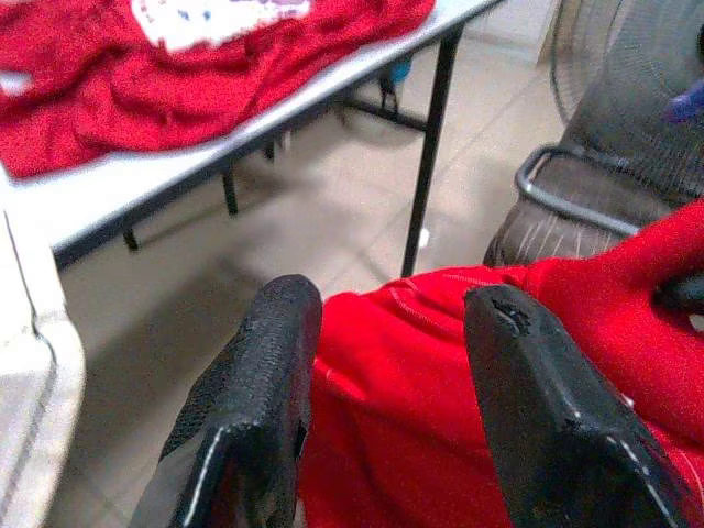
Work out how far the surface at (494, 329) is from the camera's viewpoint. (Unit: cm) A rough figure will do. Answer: 8 cm.
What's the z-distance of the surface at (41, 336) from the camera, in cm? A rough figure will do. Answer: 16 cm.
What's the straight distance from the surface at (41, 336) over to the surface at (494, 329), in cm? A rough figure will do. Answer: 16 cm.
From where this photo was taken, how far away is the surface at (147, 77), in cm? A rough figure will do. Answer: 34 cm.
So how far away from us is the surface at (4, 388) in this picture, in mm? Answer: 140 mm.
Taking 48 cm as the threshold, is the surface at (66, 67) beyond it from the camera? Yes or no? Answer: No.
